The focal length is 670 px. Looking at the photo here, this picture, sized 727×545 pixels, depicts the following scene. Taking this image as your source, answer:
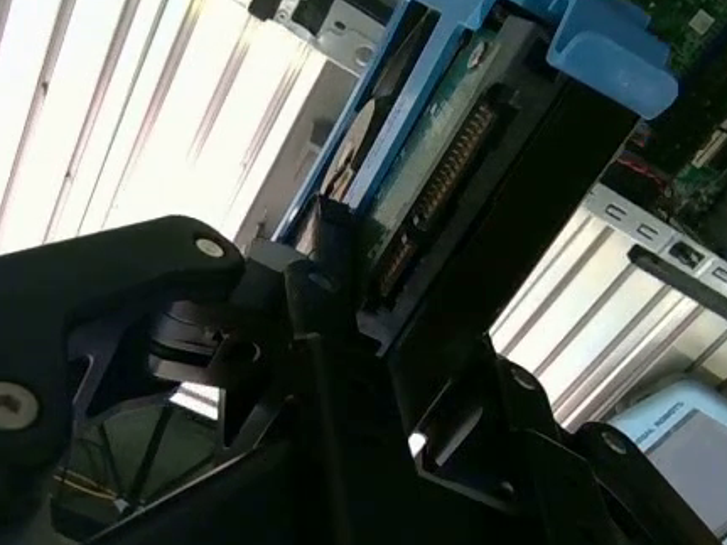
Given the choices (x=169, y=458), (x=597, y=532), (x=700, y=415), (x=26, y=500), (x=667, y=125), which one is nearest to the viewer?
(x=26, y=500)

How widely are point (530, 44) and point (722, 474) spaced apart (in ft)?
2.166

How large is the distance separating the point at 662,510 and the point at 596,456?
0.013 m

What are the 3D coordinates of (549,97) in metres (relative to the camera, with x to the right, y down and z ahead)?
(0.029, -0.028, 0.108)

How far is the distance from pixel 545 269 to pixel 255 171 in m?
0.254

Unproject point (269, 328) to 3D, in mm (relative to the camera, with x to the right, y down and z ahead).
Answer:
(-16, 9, 112)

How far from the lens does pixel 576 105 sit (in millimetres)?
107

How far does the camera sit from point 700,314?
0.591 m

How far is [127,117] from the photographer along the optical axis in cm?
51.0

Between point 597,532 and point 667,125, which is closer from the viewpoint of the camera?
point 597,532

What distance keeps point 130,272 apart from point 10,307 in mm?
19

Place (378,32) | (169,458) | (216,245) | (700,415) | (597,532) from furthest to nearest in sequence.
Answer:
(169,458)
(700,415)
(378,32)
(216,245)
(597,532)

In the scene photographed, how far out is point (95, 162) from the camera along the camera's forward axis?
528 millimetres

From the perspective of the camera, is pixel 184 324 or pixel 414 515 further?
pixel 184 324

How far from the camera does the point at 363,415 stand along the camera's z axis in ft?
0.280

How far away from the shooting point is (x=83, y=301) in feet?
0.280

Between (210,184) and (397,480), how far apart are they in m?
0.484

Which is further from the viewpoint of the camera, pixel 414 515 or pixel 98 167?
pixel 98 167

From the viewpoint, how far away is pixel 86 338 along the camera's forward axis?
87 millimetres

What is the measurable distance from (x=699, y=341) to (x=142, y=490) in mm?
1335

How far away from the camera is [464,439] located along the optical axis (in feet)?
0.394

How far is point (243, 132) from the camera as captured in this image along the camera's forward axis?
1.689 feet

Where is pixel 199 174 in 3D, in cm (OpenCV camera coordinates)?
(-13.0, -7.7, 53.2)
